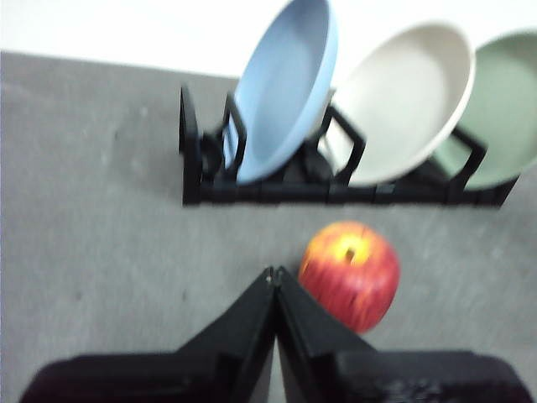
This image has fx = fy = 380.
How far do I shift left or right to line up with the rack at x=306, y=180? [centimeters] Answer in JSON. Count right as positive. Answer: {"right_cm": 3.7}
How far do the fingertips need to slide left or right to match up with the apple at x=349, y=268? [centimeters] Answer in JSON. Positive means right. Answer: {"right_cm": 5.0}
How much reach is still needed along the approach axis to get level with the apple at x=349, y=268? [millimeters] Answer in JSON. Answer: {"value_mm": 122}
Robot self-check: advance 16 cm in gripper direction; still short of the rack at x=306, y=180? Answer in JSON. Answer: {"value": true}
